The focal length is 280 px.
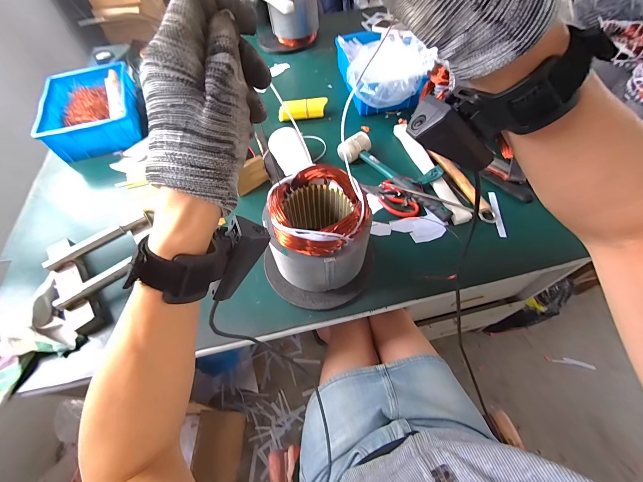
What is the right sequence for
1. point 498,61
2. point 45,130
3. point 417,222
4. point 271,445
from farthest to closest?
point 271,445 → point 45,130 → point 417,222 → point 498,61

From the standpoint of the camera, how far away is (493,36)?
14.3cm

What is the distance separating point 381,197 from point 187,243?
0.472m

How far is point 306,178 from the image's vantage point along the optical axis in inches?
16.47

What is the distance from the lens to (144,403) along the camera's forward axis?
197 millimetres

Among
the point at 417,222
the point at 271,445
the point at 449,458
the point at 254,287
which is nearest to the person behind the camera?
the point at 449,458

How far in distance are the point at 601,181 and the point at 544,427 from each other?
1.171m

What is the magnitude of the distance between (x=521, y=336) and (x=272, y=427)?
1010 millimetres

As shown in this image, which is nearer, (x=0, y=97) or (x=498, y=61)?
(x=498, y=61)

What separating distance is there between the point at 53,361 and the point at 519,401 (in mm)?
1336

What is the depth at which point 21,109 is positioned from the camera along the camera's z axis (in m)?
1.081

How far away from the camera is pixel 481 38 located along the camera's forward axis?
0.478 feet

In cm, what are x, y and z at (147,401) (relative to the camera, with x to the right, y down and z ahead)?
(-12.3, 11.4, 19.9)

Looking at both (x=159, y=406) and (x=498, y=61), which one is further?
(x=159, y=406)

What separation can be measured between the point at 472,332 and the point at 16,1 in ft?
7.359

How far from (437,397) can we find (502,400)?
29.79 inches

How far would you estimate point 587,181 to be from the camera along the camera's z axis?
7.87 inches

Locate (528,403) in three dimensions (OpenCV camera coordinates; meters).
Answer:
(0.740, 0.583, 1.007)

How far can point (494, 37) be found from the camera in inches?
5.63

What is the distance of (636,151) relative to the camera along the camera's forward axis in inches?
7.06

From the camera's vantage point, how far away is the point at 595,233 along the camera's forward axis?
0.230m

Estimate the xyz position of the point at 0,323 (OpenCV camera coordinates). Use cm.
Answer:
(-53.9, 13.8, 47.3)

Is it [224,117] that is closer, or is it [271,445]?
[224,117]
